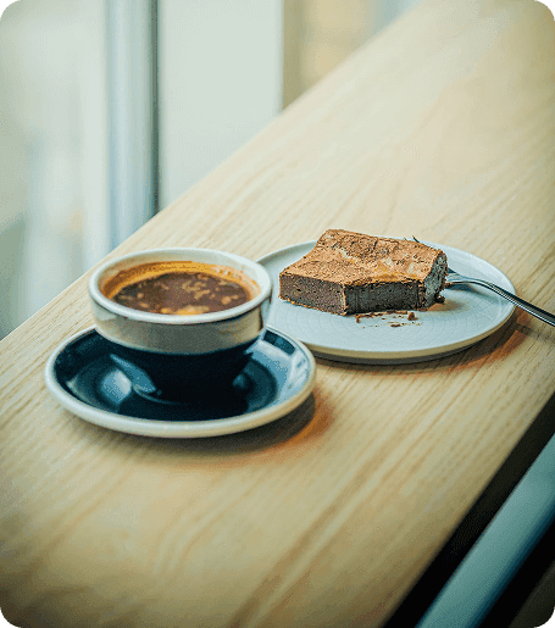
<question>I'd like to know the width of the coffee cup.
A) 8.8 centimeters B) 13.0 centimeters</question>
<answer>A)</answer>
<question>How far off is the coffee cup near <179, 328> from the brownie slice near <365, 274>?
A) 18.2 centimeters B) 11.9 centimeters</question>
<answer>A)</answer>
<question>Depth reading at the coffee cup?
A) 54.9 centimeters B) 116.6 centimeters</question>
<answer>A)</answer>
